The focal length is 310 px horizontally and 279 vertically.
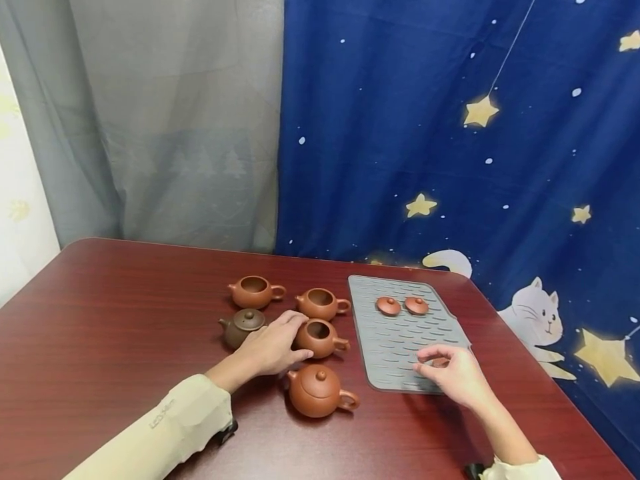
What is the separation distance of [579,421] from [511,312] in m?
0.259

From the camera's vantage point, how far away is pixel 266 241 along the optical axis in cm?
78.7

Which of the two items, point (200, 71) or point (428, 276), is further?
point (428, 276)

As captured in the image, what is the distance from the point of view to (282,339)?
1.489 feet

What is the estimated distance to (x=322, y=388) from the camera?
0.452 metres

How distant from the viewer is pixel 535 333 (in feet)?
2.204

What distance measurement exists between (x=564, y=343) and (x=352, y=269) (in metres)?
0.456

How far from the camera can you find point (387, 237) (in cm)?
79.7

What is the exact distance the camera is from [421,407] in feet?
1.666

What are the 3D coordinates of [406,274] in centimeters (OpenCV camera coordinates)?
(23.2, 10.1, 84.1)

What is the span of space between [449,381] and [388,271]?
414mm

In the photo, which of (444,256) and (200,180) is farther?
(444,256)

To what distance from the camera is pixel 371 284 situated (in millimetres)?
757

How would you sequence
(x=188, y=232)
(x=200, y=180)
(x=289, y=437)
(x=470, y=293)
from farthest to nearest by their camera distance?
(x=470, y=293)
(x=188, y=232)
(x=200, y=180)
(x=289, y=437)

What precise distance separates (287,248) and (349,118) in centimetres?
36.2

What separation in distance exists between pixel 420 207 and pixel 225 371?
56.3 centimetres

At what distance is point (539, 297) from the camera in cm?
68.2

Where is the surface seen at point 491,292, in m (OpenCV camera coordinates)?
(0.443, 0.150, 0.810)

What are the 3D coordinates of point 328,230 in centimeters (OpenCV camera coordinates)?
(2.2, -2.5, 76.4)

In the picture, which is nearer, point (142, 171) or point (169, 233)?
point (142, 171)

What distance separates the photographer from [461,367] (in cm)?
45.0

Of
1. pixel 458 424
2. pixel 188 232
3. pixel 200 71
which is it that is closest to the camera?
pixel 458 424

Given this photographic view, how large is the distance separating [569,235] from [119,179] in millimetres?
971
